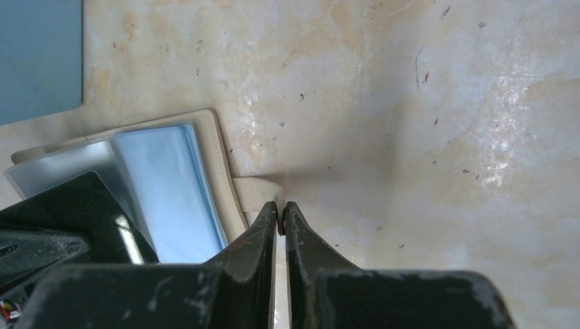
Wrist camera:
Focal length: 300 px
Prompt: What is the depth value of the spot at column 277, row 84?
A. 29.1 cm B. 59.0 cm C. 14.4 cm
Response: C. 14.4 cm

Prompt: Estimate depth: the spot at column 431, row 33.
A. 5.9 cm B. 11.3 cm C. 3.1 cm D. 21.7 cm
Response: B. 11.3 cm

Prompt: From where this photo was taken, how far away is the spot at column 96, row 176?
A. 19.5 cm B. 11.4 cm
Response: A. 19.5 cm

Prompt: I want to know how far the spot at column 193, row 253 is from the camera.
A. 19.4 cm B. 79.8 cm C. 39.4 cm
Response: A. 19.4 cm

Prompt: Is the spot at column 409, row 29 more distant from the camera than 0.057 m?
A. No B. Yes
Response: B. Yes

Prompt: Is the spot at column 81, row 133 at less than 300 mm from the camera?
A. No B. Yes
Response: B. Yes

